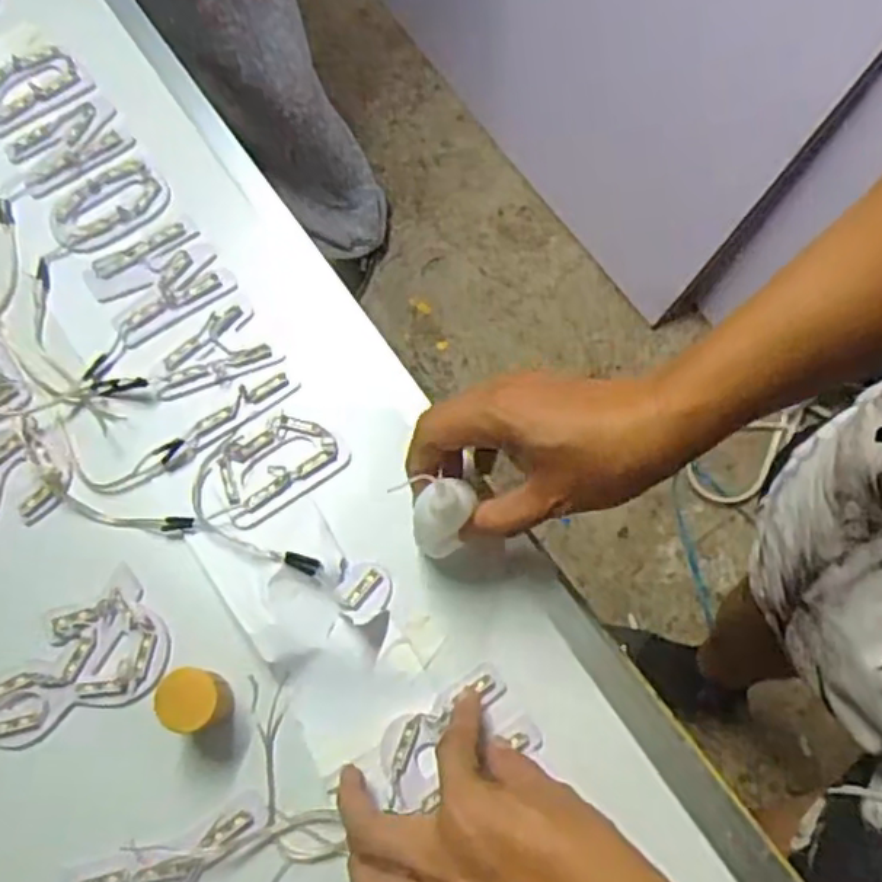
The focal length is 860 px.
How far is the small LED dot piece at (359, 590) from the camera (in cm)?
50.7
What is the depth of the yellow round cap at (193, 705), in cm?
47.4
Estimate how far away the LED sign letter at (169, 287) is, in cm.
58.5
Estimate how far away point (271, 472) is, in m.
0.536
